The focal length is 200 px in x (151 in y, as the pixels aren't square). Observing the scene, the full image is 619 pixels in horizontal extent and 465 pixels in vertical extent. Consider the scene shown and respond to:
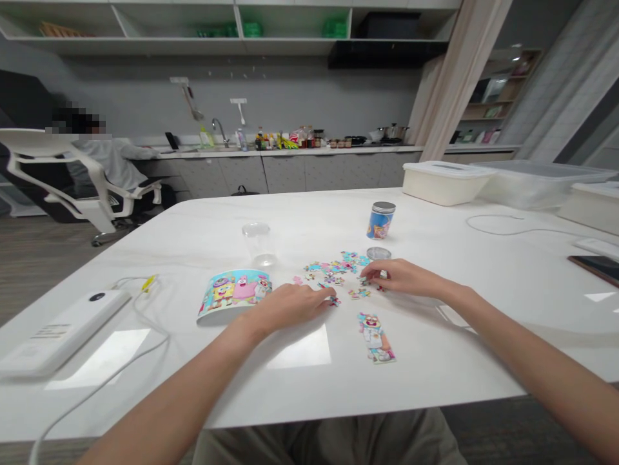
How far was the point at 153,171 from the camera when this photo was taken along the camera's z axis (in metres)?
1.937

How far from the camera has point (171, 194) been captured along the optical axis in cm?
209.4

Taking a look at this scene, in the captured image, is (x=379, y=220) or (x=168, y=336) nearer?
(x=168, y=336)

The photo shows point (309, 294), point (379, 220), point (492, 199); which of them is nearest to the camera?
point (309, 294)

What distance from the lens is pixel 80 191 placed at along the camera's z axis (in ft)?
5.154

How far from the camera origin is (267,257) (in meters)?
0.468

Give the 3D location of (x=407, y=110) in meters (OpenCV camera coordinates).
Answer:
(1.038, -1.709, 2.119)

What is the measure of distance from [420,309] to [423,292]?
63 mm

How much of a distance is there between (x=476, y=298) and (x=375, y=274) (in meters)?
0.153

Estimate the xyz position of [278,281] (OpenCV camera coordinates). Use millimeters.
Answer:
(-63, 132, 407)

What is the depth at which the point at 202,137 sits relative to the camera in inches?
85.63

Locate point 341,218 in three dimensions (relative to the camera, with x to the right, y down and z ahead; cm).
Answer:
(9.8, -5.7, 61.0)

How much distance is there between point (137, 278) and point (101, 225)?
1814 mm

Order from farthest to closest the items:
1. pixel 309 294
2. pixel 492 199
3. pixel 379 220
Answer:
pixel 492 199 → pixel 379 220 → pixel 309 294

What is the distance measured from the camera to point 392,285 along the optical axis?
1.052 feet

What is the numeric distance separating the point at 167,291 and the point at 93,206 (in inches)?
71.68

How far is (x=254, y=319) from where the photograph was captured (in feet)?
0.843

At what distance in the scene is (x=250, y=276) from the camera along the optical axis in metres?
0.370

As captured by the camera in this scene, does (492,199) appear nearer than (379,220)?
No

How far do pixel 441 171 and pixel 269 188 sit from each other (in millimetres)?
1703

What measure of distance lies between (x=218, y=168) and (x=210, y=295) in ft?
6.711

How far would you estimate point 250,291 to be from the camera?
0.337 m

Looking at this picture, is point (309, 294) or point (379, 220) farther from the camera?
point (379, 220)
